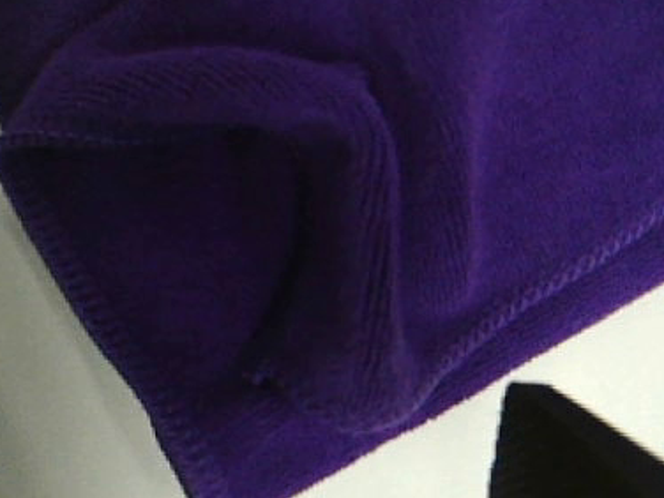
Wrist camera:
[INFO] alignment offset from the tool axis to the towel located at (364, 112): 3 centimetres right, 3 centimetres up
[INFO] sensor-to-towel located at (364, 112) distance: 17 centimetres
